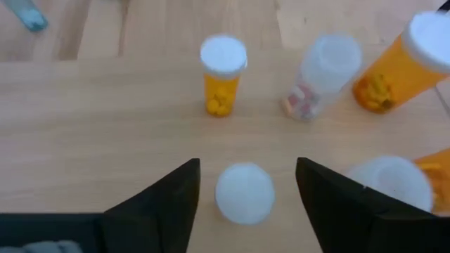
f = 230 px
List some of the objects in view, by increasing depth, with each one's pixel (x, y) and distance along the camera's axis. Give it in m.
- white bottle cap: [245, 193]; 0.097 m
- white bottle cap: [397, 178]; 0.107 m
- orange pill bottle: [223, 57]; 0.127 m
- white bottle cap: [225, 55]; 0.127 m
- white bottle cap: [328, 65]; 0.133 m
- orange pill bottle: [419, 59]; 0.138 m
- white bottle cap: [427, 36]; 0.139 m

